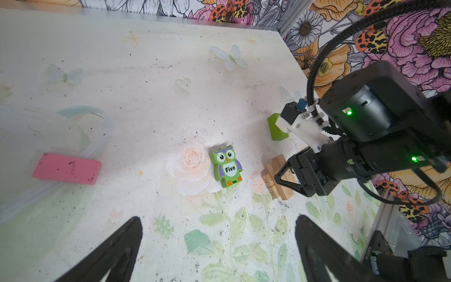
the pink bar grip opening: 30mm
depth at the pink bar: 202mm
